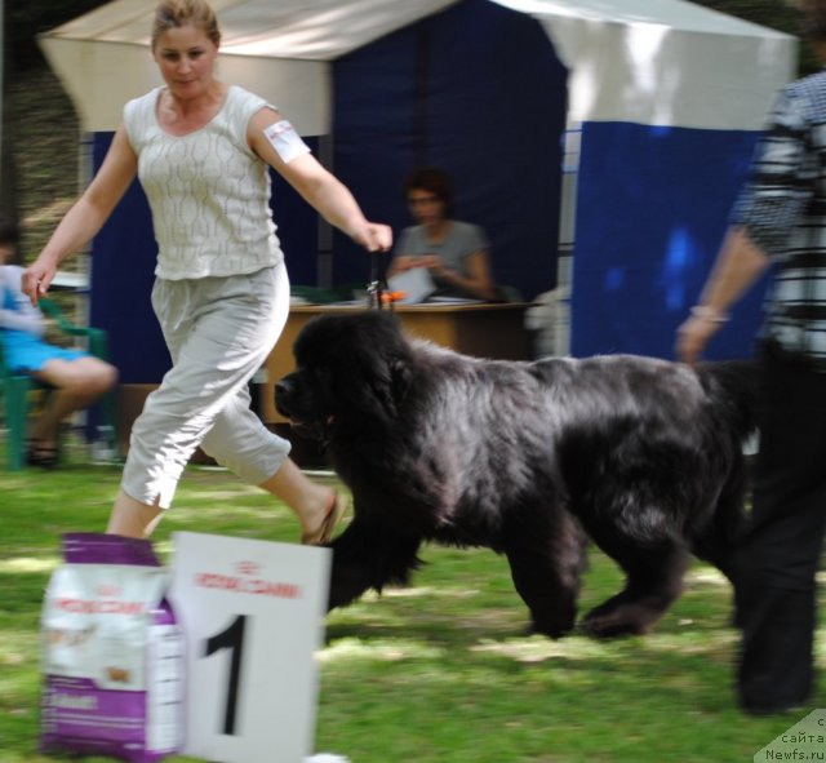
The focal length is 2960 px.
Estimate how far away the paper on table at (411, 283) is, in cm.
1685.9
